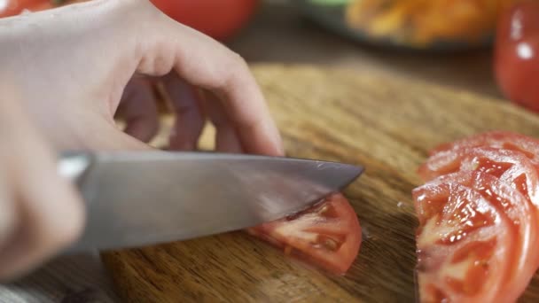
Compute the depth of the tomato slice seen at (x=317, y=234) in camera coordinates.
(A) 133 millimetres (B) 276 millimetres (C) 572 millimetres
(C) 572 millimetres
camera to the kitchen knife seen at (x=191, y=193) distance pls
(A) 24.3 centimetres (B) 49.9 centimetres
(B) 49.9 centimetres
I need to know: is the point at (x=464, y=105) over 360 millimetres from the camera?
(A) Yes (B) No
(A) Yes
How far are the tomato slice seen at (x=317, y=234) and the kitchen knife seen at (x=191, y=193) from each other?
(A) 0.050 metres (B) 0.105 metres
(B) 0.105 metres
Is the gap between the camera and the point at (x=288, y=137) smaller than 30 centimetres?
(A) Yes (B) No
(B) No
